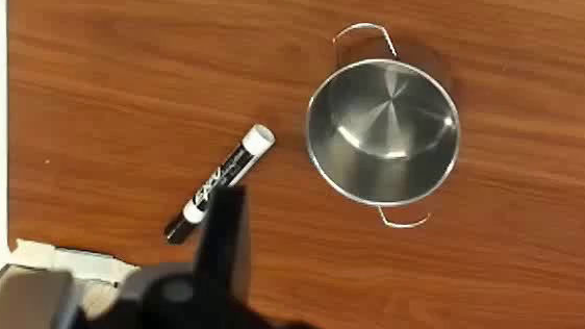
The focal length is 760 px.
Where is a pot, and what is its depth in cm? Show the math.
Location: (383, 131)
Opposite edges: (311, 97), (452, 168)
Span in the image = sqrt((452 - 311)^2 + (168 - 97)^2) = 158 px
Actual span: about 10.1 cm
Distance from the camera = focal length * actual span / span in the image = 760 * 10.1 / 158 = 48.6 cm
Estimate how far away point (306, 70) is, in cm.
52.3
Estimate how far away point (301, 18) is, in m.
0.511
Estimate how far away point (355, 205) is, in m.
0.556
